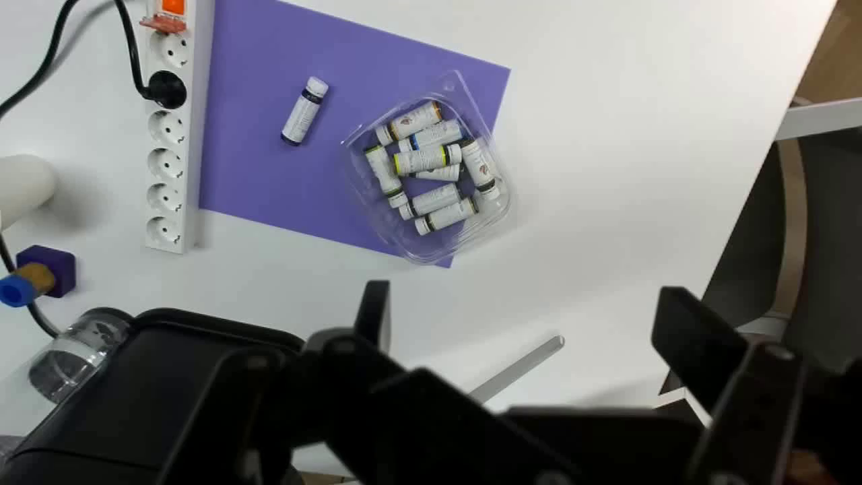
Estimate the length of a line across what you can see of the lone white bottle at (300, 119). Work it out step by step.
Real span ≈ 7.8 cm
Endpoints: (288, 142), (321, 80)
Apparent span = sqrt((321 - 288)^2 + (142 - 80)^2) = 70 px
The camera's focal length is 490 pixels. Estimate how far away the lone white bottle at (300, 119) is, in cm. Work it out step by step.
Depth = focal length * real span / apparent span = 490 * 7.8 / 70 = 54.6 cm
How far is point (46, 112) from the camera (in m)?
0.57
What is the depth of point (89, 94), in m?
0.56
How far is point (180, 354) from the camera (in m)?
0.64
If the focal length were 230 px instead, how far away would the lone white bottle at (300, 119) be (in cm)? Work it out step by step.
Depth = focal length * real span / apparent span = 230 * 7.8 / 70 = 25.6 cm
